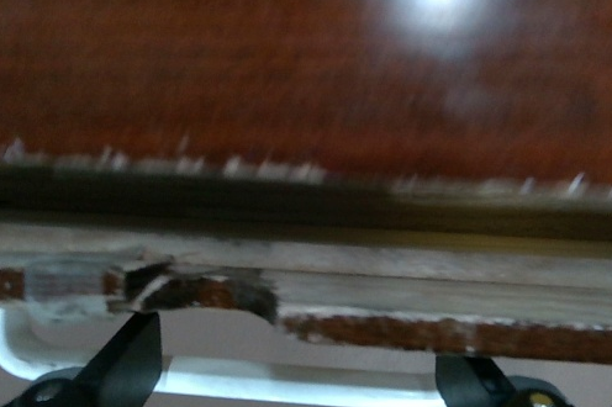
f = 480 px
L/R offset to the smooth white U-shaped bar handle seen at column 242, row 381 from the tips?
That's 2.1 centimeters to the left.
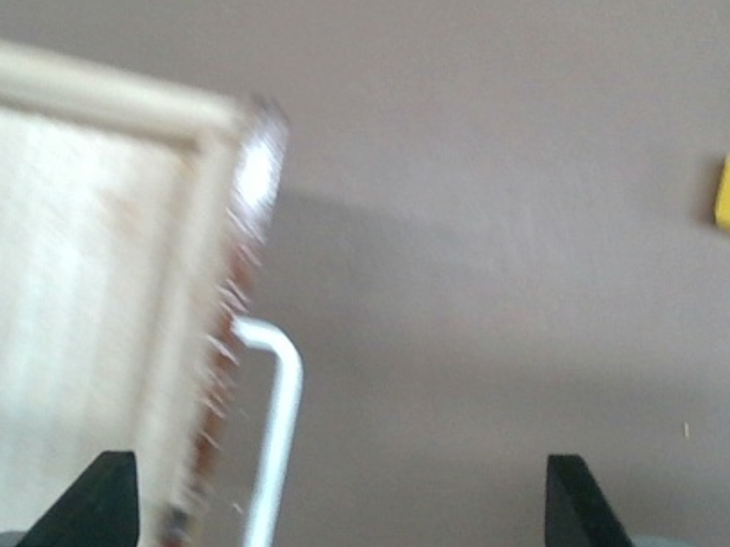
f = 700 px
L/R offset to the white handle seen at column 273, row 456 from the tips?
That's 5.7 centimeters to the left.
